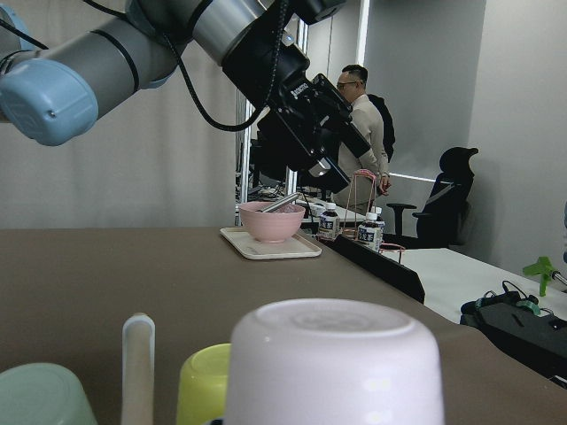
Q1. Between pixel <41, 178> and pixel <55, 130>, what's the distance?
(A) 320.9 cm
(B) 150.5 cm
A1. B

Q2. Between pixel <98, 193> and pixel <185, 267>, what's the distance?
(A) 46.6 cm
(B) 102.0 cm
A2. B

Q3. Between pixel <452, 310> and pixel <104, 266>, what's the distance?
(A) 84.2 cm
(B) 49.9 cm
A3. A

